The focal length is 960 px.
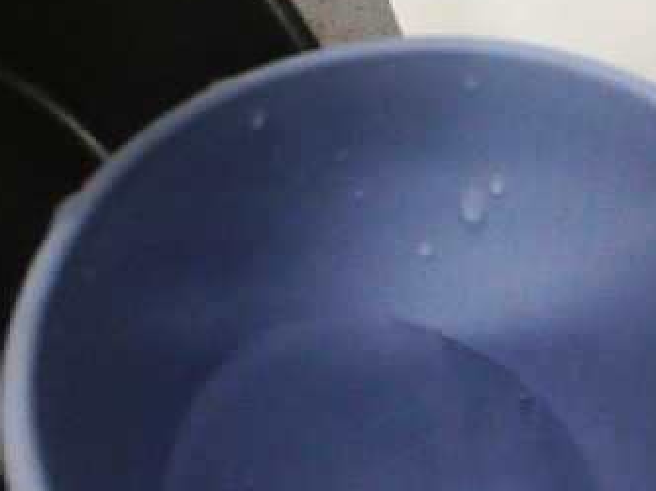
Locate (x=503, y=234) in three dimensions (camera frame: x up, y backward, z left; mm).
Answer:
(2, -147, -27)

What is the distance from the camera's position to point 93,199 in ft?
0.357

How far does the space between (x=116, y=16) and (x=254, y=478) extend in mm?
137

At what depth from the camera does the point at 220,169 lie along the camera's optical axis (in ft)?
0.417

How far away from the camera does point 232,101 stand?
0.125 metres

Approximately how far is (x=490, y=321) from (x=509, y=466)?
24 millimetres

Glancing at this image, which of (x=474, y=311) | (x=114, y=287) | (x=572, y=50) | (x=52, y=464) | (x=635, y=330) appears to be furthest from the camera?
(x=572, y=50)

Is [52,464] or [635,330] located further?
[635,330]

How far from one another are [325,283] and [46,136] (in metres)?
0.136

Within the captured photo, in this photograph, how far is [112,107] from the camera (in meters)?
0.256

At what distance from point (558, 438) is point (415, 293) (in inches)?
1.30

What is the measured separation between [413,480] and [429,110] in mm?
62

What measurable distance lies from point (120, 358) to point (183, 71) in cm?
13.7

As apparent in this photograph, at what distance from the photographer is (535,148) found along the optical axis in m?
0.136

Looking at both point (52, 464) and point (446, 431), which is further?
point (446, 431)

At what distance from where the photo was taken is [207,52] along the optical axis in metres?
0.233

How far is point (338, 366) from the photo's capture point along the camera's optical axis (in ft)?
0.504

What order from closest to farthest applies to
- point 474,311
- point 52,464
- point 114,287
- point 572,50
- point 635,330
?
point 52,464 < point 114,287 < point 635,330 < point 474,311 < point 572,50

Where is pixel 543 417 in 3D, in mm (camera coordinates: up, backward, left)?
(-28, -155, -35)

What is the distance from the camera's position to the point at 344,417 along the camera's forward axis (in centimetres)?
15.5

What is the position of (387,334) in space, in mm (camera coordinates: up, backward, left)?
(-15, -157, -10)

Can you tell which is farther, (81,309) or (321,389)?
(321,389)

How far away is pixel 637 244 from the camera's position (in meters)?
0.130
